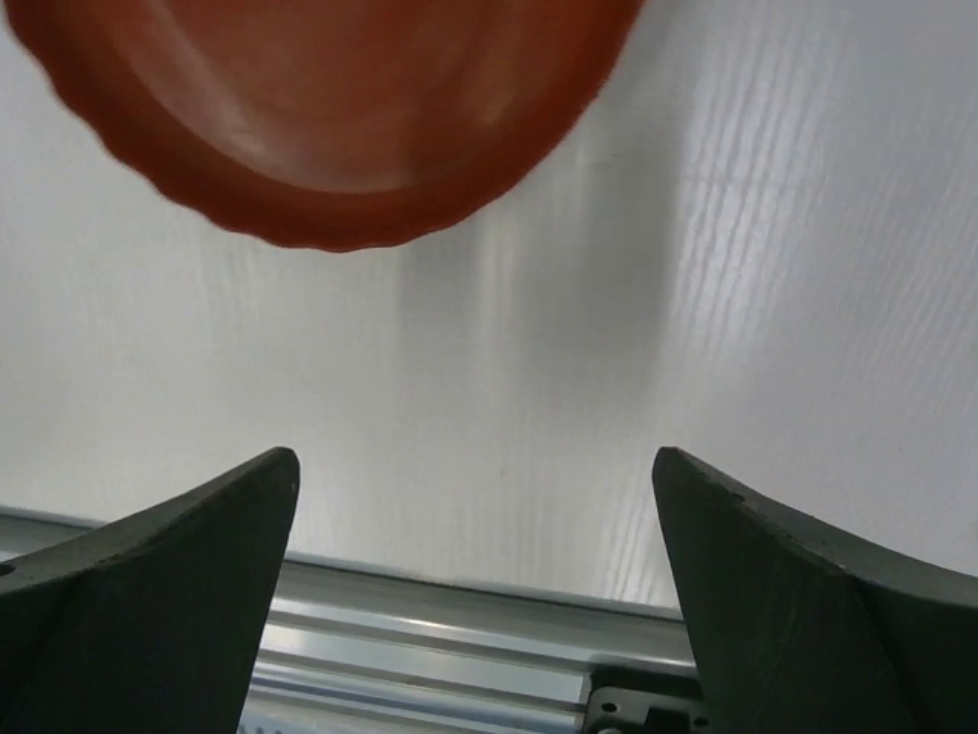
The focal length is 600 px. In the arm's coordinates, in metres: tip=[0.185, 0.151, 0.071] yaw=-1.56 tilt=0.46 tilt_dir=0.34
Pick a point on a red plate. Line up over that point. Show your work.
Red plate: pixel (336, 107)
Going straight down, the gripper lands at: (503, 359)
Gap right in the picture ≈ -0.049 m
Gap up in the picture ≈ 0.077 m
Picture right, in the arm's axes = (cos(yaw), sin(yaw)) = (cos(-1.56), sin(-1.56)) = (0.011, -1.000)
Picture up, in the arm's axes = (-sin(yaw), cos(yaw)) = (1.000, 0.011)
Move = gap right × picture right + gap up × picture up = -0.049 × (0.011, -1.000) + 0.077 × (1.000, 0.011) = (0.076, 0.050) m
New position = tip + move = (0.185, 0.151) + (0.076, 0.050) = (0.261, 0.201) m
Length of the move = √(0.076² + 0.050²) = 0.091 m
Lined up before the move (within 0.02 m)? 0.091 ≥ 0.02, so no
